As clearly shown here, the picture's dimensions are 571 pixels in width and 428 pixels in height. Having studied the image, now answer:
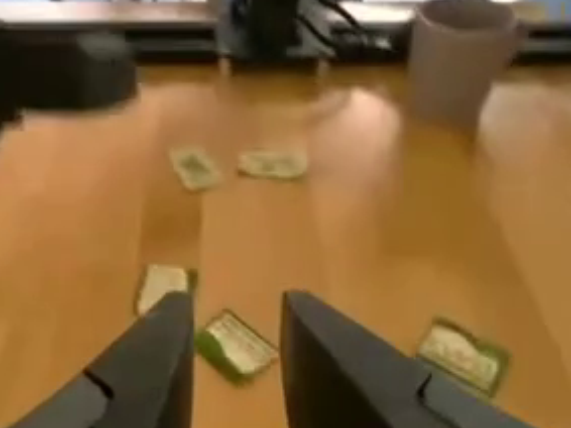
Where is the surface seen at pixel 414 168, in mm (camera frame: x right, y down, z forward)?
(111, -40, 603)

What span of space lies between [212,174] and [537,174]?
0.28 m

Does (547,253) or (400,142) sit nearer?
(547,253)

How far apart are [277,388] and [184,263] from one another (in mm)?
126

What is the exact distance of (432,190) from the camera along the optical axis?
578 mm

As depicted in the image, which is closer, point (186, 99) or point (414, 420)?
point (414, 420)

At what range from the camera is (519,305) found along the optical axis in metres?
0.48

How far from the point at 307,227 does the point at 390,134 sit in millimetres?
162

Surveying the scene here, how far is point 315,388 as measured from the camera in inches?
3.61

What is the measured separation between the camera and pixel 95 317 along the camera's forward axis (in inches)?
17.28

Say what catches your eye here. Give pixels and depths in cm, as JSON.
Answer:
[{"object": "purple cup", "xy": [461, 51], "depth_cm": 60.9}]

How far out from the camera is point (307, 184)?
0.57 metres

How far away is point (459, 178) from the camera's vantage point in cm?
59.4

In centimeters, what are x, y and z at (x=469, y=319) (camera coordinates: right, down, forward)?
(12.2, 7.2, 46.9)

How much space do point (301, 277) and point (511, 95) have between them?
0.36 m

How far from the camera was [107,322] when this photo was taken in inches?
17.21

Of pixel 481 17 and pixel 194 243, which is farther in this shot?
pixel 481 17

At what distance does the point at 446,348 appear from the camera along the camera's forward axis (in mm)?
446
